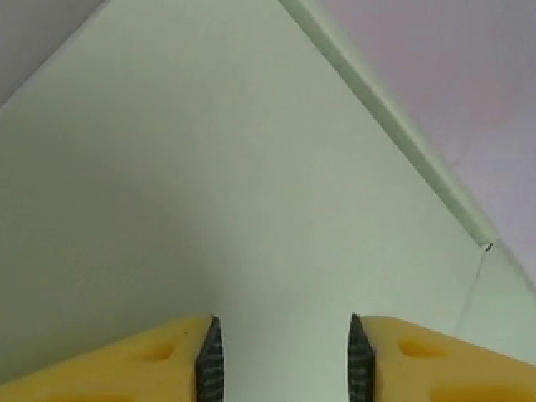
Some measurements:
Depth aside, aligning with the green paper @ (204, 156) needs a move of 1.3 cm to the left and 1.8 cm up.
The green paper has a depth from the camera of 10.6 cm.
